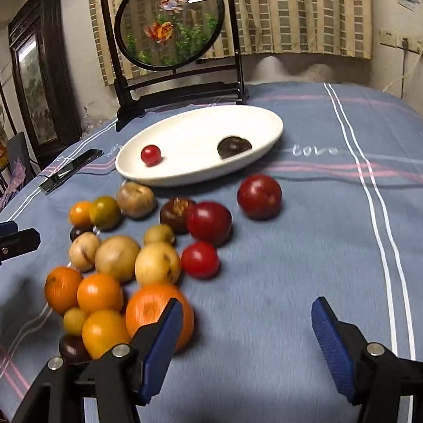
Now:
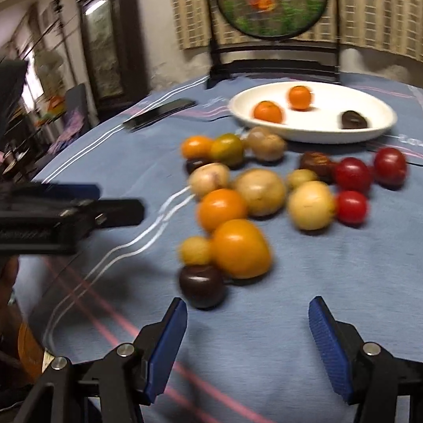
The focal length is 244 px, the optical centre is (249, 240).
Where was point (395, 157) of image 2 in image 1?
[260, 185]
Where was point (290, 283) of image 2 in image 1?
hidden
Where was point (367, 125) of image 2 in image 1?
[248, 148]
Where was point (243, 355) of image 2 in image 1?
hidden
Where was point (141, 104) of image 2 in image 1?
[59, 159]
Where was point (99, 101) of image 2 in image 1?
[38, 148]
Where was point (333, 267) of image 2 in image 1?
hidden
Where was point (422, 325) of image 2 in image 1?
[277, 386]
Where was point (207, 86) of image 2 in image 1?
[116, 129]
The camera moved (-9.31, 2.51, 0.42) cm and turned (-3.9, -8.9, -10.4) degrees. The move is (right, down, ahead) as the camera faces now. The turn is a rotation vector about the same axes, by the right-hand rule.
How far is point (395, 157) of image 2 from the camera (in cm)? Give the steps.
Same point in image 1: (260, 185)
Lens distortion: too large to triangulate
Estimated depth ≈ 19.8 cm
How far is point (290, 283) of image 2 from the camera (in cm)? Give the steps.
Same point in image 1: hidden, so can't triangulate
Estimated depth ≈ 15.8 cm
